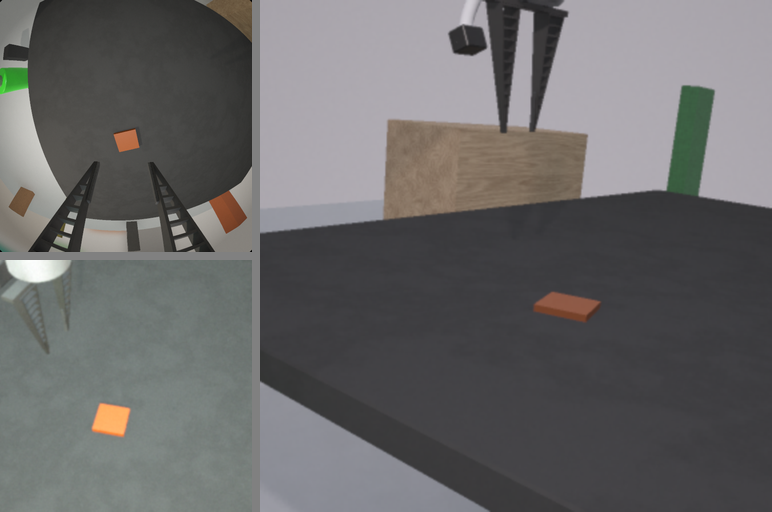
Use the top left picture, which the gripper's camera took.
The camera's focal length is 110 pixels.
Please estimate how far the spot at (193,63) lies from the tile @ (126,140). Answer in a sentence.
The distance from the spot at (193,63) to the tile @ (126,140) is 26 cm.

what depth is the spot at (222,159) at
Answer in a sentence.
Looking through the camera, the spot at (222,159) is about 35 cm away.

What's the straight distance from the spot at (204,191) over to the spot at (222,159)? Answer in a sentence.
Taking depth into account, the spot at (204,191) and the spot at (222,159) are 25 cm apart.

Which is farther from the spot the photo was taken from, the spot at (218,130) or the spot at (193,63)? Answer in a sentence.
In terms of distance to the camera, between the spot at (218,130) and the spot at (193,63) the larger belongs to the spot at (218,130).

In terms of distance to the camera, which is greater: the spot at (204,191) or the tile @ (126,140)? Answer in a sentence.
Of the spot at (204,191) and the tile @ (126,140), the one with the larger depth is the spot at (204,191).

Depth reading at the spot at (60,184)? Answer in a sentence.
From the lens, the spot at (60,184) is about 35 cm away.

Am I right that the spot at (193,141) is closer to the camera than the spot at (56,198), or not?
Yes

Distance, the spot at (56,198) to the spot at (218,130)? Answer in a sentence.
From the spot at (56,198) to the spot at (218,130) it is 290 cm.

